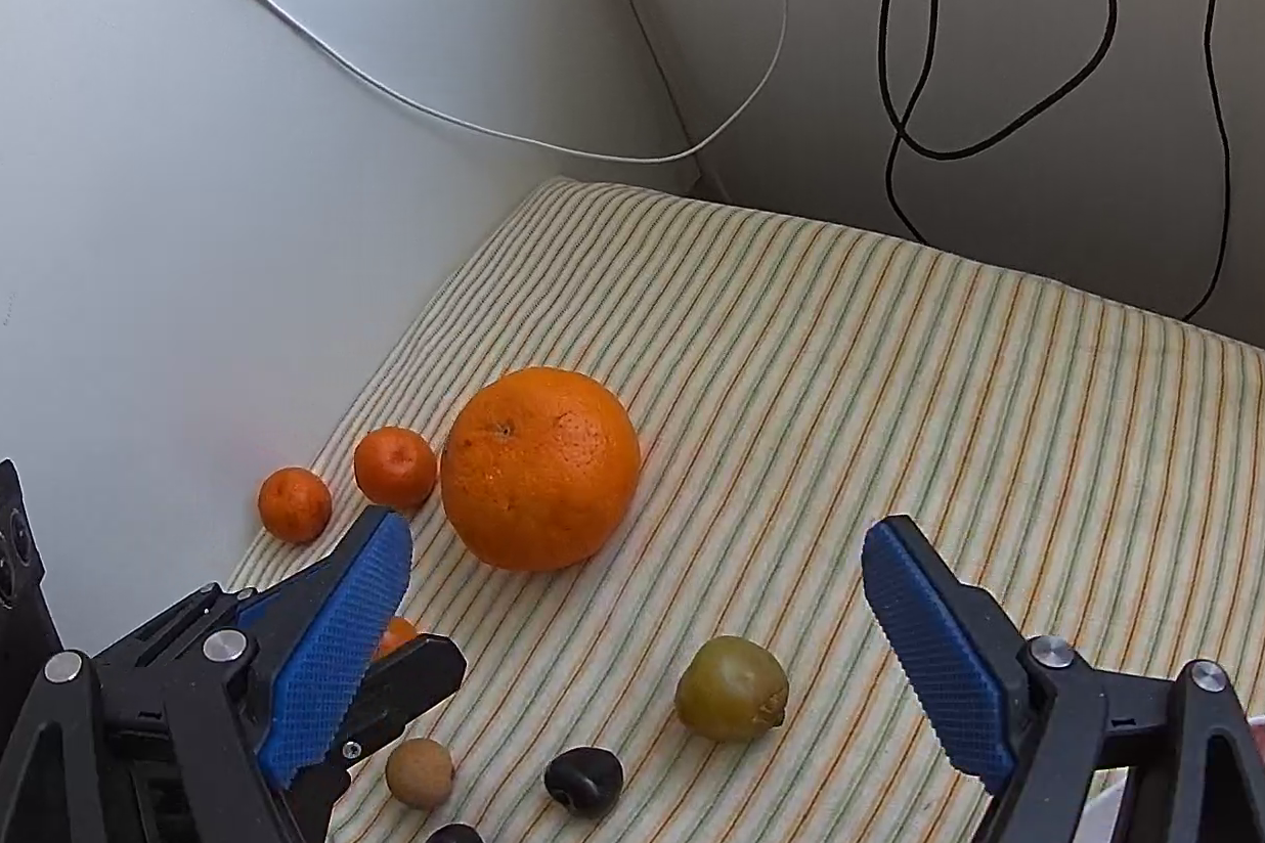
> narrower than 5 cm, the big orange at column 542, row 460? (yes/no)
No.
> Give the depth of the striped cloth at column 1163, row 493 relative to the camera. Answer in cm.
Approximately 14.9 cm.
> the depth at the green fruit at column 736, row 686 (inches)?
Approximately 6.1 in.
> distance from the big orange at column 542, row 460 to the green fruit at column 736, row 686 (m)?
Approximately 0.091 m.
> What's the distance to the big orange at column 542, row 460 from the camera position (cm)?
Approximately 19.7 cm.
